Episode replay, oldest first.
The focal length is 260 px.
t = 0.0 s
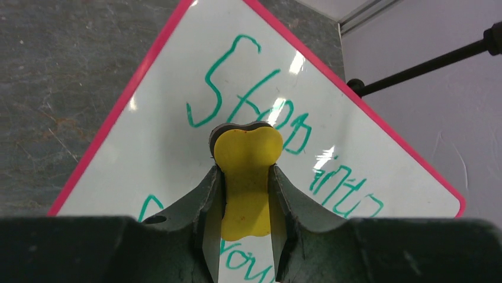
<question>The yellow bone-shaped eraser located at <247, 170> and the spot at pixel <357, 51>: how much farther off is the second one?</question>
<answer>0.445 meters.</answer>
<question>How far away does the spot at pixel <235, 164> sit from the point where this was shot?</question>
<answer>0.134 meters.</answer>
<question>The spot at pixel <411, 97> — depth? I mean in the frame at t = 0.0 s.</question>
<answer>0.471 meters.</answer>
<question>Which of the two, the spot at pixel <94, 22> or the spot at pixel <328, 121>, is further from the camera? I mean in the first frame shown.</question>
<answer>The spot at pixel <94, 22>.</answer>
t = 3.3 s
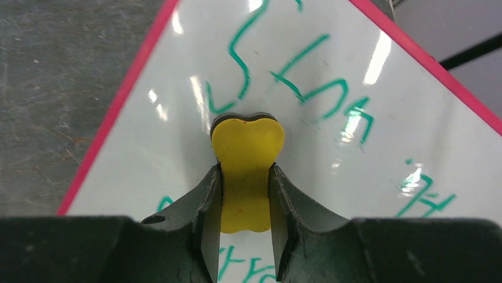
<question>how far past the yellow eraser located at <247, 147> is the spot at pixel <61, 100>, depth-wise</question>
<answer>0.120 meters.</answer>
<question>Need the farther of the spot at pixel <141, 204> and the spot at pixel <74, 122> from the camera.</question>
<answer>The spot at pixel <74, 122>.</answer>
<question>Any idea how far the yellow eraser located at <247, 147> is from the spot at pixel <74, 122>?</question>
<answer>0.209 meters.</answer>
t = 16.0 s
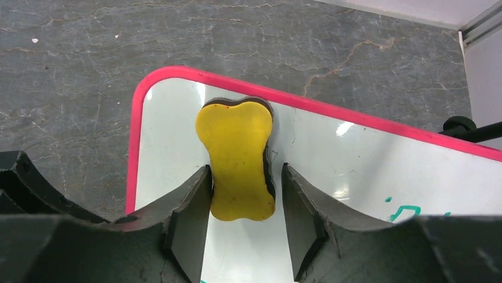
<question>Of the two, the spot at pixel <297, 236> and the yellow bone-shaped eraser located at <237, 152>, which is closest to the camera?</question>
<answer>The spot at pixel <297, 236>.</answer>
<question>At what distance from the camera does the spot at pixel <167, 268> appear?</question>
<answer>0.068 meters.</answer>
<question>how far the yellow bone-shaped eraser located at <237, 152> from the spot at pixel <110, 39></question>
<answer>0.311 meters.</answer>
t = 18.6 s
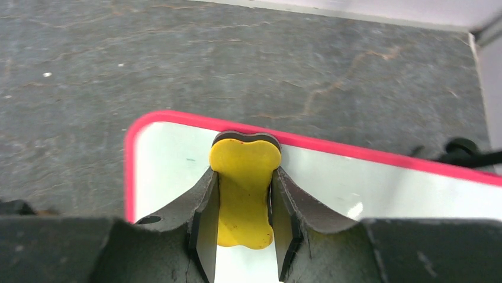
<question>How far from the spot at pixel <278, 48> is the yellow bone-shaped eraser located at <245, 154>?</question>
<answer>0.297 meters.</answer>
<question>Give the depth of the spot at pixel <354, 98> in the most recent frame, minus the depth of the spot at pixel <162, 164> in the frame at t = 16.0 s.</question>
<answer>0.212 meters.</answer>
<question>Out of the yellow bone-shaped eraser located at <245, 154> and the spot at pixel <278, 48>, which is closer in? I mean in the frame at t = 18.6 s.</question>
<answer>The yellow bone-shaped eraser located at <245, 154>.</answer>
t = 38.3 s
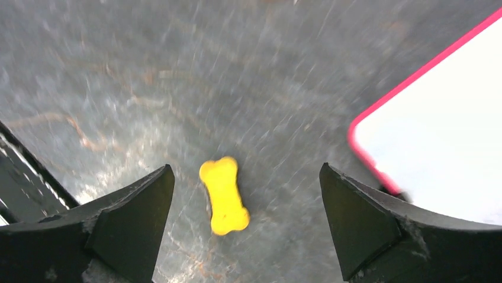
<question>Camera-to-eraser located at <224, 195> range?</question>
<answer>0.247 meters.</answer>
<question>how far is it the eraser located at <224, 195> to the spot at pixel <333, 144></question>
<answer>0.133 meters.</answer>
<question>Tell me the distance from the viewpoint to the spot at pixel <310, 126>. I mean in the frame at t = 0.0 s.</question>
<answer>0.201 meters.</answer>
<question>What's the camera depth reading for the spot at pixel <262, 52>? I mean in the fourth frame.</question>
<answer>0.380 meters.</answer>
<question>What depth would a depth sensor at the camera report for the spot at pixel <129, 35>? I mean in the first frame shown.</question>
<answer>0.316 meters.</answer>
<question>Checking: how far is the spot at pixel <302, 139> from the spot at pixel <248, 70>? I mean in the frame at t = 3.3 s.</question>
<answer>0.048 meters.</answer>
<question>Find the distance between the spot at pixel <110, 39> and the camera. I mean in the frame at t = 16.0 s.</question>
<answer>0.341 meters.</answer>
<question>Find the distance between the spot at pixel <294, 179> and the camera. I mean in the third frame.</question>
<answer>0.117 meters.</answer>
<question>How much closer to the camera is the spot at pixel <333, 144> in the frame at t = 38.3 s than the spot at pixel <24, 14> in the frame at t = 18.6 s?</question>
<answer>0.082 meters.</answer>
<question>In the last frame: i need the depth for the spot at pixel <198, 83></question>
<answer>0.279 meters.</answer>
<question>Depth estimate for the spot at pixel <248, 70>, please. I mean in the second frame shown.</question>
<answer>0.125 meters.</answer>
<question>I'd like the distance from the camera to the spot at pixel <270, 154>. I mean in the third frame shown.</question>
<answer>0.150 meters.</answer>
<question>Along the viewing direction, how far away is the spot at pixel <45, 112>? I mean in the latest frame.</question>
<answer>0.258 meters.</answer>
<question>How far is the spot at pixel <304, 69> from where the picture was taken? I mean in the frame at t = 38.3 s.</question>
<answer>0.295 meters.</answer>
